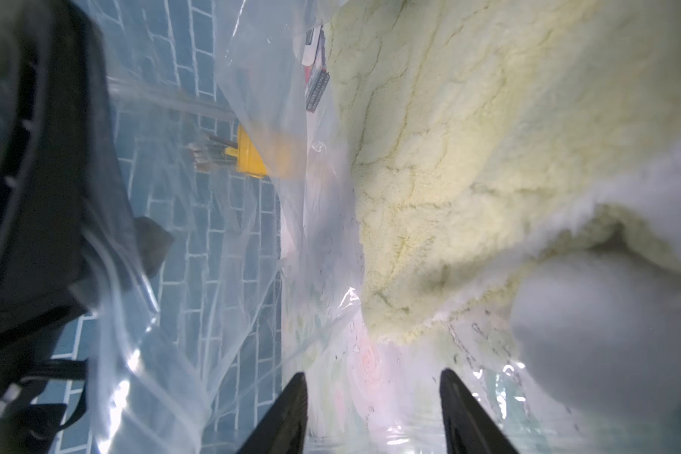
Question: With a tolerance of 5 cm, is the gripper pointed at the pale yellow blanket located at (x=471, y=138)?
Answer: No

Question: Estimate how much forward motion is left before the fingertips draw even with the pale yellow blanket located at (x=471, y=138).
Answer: 89 mm

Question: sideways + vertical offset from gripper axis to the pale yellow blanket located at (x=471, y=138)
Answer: Right: 58 mm; up: 69 mm

